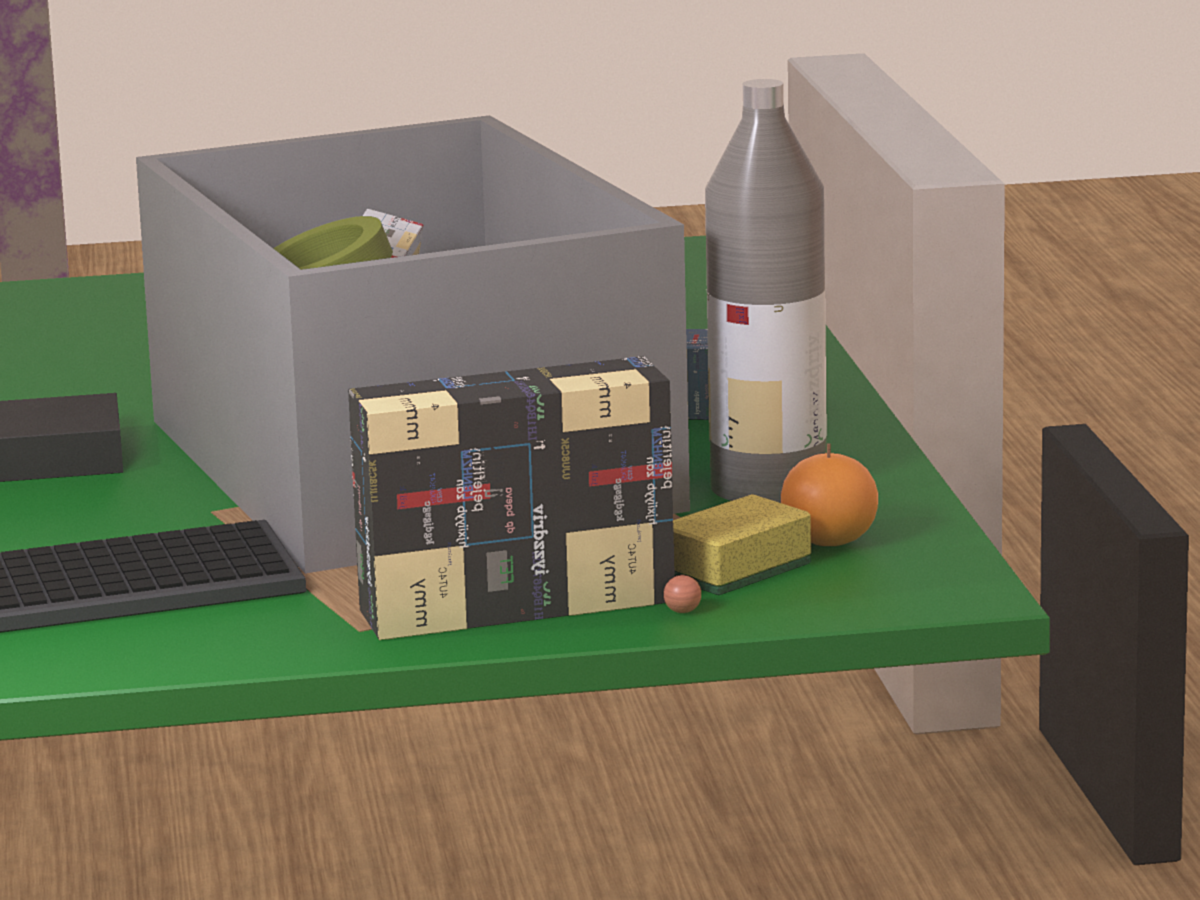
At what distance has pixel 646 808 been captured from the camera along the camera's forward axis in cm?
451.7

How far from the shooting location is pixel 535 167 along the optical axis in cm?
287.1

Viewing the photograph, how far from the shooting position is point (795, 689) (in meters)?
4.876

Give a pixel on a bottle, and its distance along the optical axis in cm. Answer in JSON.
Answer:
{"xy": [764, 302], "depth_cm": 266.8}

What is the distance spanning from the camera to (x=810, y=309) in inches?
105.65

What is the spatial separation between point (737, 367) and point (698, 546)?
201 mm

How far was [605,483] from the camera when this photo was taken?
97.75 inches

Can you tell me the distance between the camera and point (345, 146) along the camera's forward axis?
2936mm

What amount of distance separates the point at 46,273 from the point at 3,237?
85mm

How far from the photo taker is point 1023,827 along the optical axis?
443.2 centimetres

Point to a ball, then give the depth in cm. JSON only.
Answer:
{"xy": [682, 594], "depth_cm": 249.1}

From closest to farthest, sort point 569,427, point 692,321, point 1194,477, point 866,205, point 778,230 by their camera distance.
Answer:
point 569,427 < point 778,230 < point 692,321 < point 866,205 < point 1194,477

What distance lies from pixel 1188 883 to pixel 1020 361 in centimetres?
211.2

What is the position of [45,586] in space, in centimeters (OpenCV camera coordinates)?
(-38.7, 9.5, 254.1)

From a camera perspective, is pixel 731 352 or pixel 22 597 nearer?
pixel 22 597

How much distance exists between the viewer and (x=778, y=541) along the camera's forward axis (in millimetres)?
2565

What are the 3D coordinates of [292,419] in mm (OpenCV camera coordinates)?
(-218, -22, 2575)

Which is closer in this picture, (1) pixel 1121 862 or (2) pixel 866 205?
(1) pixel 1121 862

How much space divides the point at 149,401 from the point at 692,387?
45.7cm
